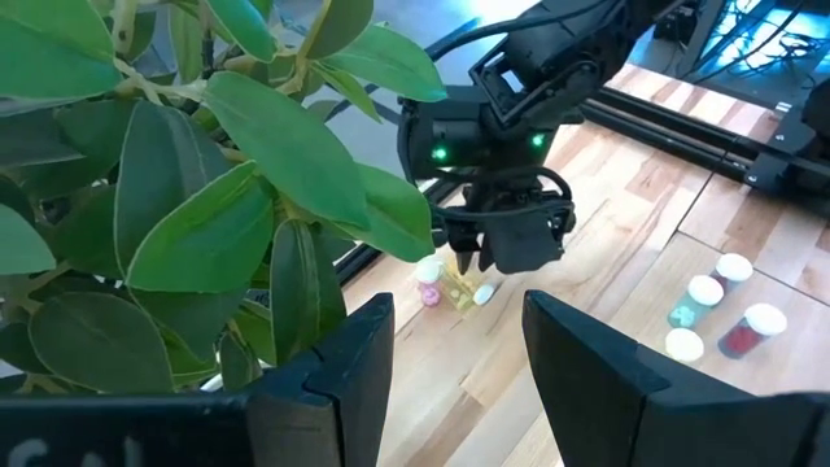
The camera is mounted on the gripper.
> Which direction along the image's vertical axis must the gripper shift to point at the white cap at column 765, row 317?
Shift down.
> The white cap at column 765, row 317 — depth?
It's 34.9 cm away.
> Is the white cap at column 765, row 317 left or right of the gripper, and by how much?
It's 28.0 cm to the right.
